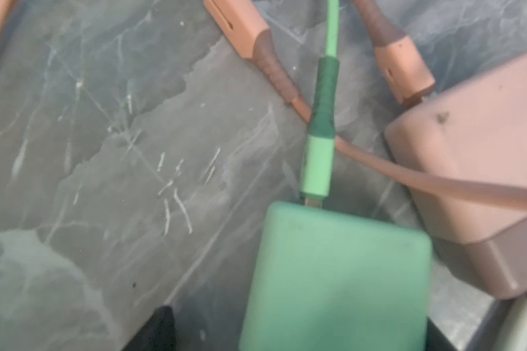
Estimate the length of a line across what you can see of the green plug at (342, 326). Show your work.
Physical span ≈ 4.0 cm
Edge pixels: (244, 316), (424, 336)
Apparent span = √((424 - 244)² + (336 - 316)²) = 181 px
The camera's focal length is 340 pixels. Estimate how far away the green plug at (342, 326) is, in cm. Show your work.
Distance = focal length × physical span / apparent span = 340 × 4.0 / 181 = 7.5 cm
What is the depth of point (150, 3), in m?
0.115
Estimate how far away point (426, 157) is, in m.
0.083
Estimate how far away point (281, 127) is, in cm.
10.8
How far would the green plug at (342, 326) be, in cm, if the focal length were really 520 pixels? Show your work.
Distance = focal length × physical span / apparent span = 520 × 4.0 / 181 = 11.5 cm
